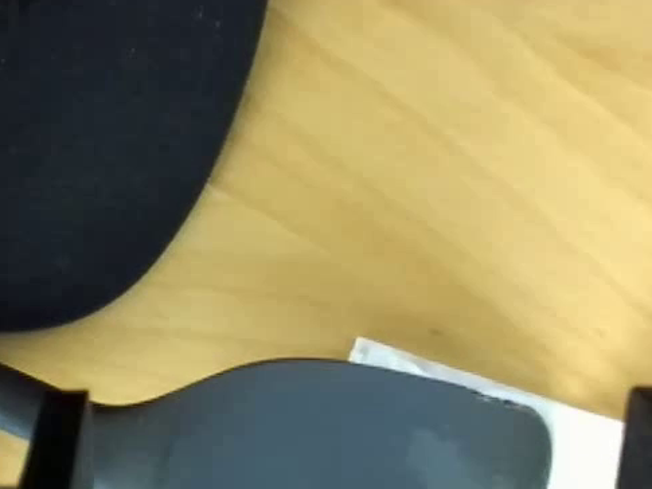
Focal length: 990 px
Operator: Give me the depth of the surface at (x=182, y=445). A rough figure will do.
Robot: ~244 millimeters
Operator: For this image, determine the depth of the surface at (x=503, y=316). A rough figure will do.
Robot: ~293 millimeters
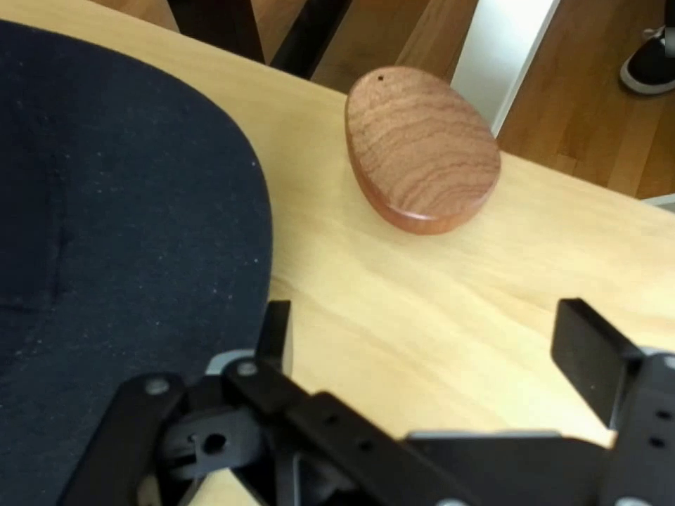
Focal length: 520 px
Operator: Give me the depth of the tabletop at (x=397, y=301). A rough figure will do.
Robot: ~194 millimeters
Operator: For this image, determine the depth of the floor at (x=586, y=133). A rough figure will do.
Robot: ~1172 millimeters
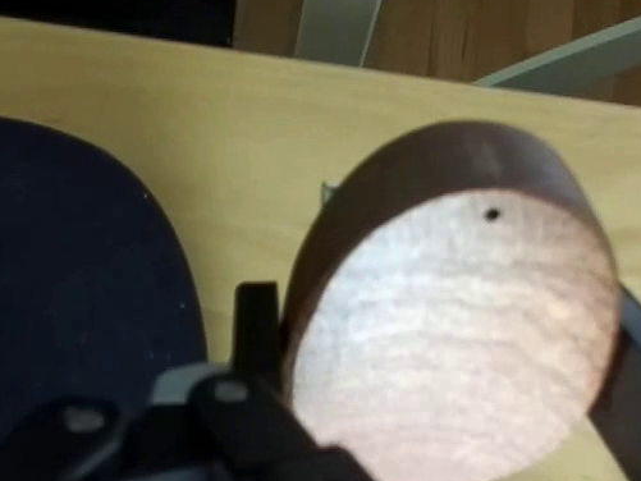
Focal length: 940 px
Operator: Give me the depth of the surface at (x=636, y=138). A rough figure will do.
Robot: ~329 millimeters
Operator: For this image, determine the depth of the surface at (x=421, y=375). A rough figure will do.
Robot: ~158 millimeters
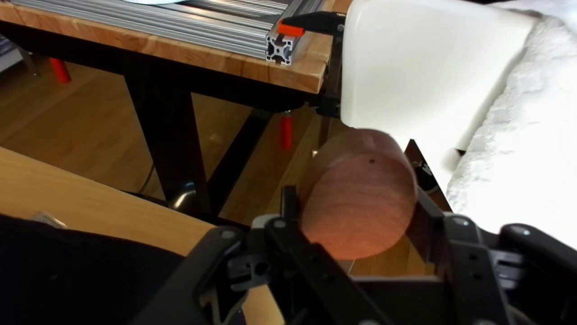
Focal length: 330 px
Operator: Give me the depth of the surface at (x=176, y=179). A rough figure will do.
Robot: ~858 millimeters
Operator: For this image, determine the depth of the surface at (x=236, y=64). A rough figure will do.
Robot: ~487 millimeters
